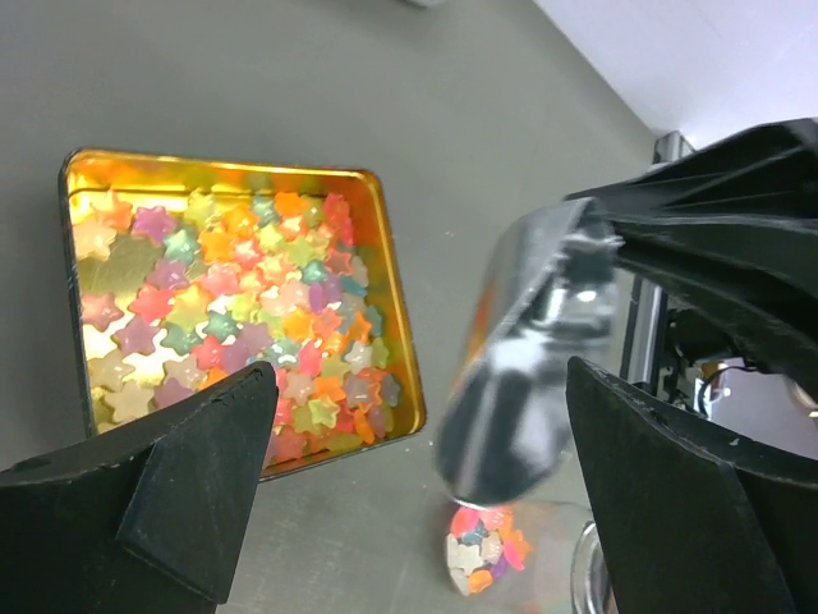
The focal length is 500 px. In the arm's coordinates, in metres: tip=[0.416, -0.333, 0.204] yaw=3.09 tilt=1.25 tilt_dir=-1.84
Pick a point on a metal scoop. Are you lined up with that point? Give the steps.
Metal scoop: pixel (546, 306)
Spot straight below the gripper: (256, 419)
Gap right in the picture ≈ 0.047 m
Gap up in the picture ≈ 0.026 m
Picture right, in the arm's axes = (cos(yaw), sin(yaw)) = (cos(3.09), sin(3.09)) = (-0.999, 0.052)
Picture up, in the arm's axes = (-sin(yaw), cos(yaw)) = (-0.052, -0.999)
Move = gap right · picture right + gap up · picture up = 0.047 · (-0.999, 0.052) + 0.026 · (-0.052, -0.999) = (-0.048, -0.024) m
Goal = tip + move = (0.416, -0.333) + (-0.048, -0.024) = (0.368, -0.357) m
Length of the move = √((-0.048)² + (-0.024)²) = 0.054 m
Lined up (within 0.02 m)? 0.054 ≥ 0.02, so no
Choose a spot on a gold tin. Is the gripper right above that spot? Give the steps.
Gold tin: pixel (162, 179)
Spot straight below the gripper: (256, 419)
Gap right in the picture ≈ -0.073 m
Gap up in the picture ≈ 0.126 m
Picture right, in the arm's axes = (cos(yaw), sin(yaw)) = (cos(3.09), sin(3.09)) = (-0.999, 0.052)
Picture up, in the arm's axes = (-sin(yaw), cos(yaw)) = (-0.052, -0.999)
Move = gap right · picture right + gap up · picture up = -0.073 · (-0.999, 0.052) + 0.126 · (-0.052, -0.999) = (0.066, -0.130) m
Goal = tip + move = (0.416, -0.333) + (0.066, -0.130) = (0.482, -0.463) m
Length of the move = √(0.066² + (-0.130)²) = 0.146 m
Lined up (within 0.02 m)? 0.146 ≥ 0.02, so no
